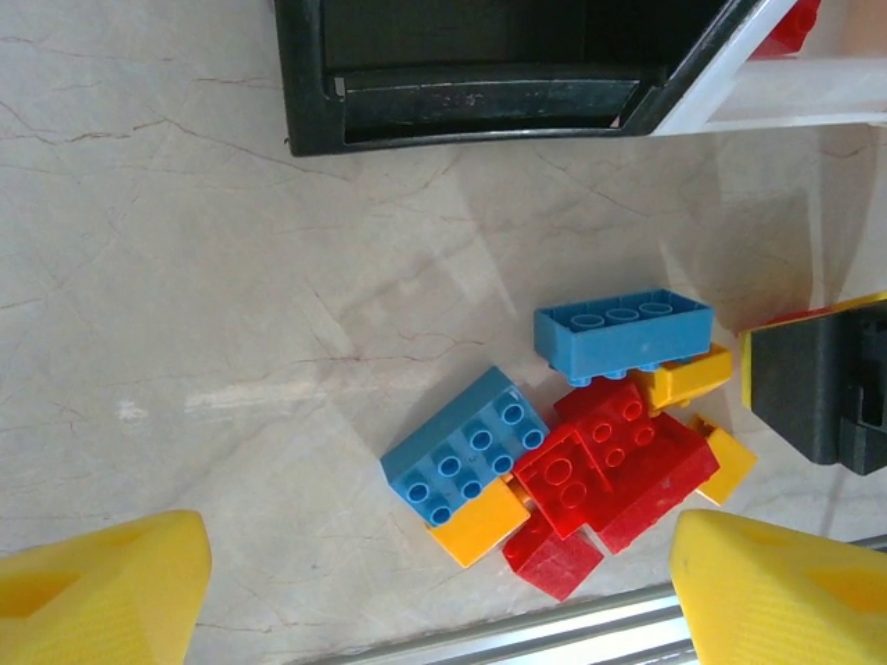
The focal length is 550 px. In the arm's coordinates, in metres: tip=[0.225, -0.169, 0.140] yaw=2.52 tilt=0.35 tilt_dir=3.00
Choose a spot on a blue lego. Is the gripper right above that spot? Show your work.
Blue lego: at (441, 467)
Where the gripper would land: (334, 337)
Gap right in the picture ≈ 0.036 m
Gap up in the picture ≈ -0.050 m
Picture right, in the arm's axes = (cos(yaw), sin(yaw)) = (cos(2.52), sin(2.52)) = (-0.813, 0.582)
Picture up, in the arm's axes = (-sin(yaw), cos(yaw)) = (-0.582, -0.813)
Move = gap right × picture right + gap up × picture up = 0.036 × (-0.813, 0.582) + (-0.050) × (-0.582, -0.813) = (0.000, 0.062) m
Target = tip + move = (0.225, -0.169) + (0.000, 0.062) = (0.225, -0.107) m
Distance to move = √(0.000² + 0.062²) = 0.062 m
Lined up (within 0.02 m)? 0.062 ≥ 0.02, so no
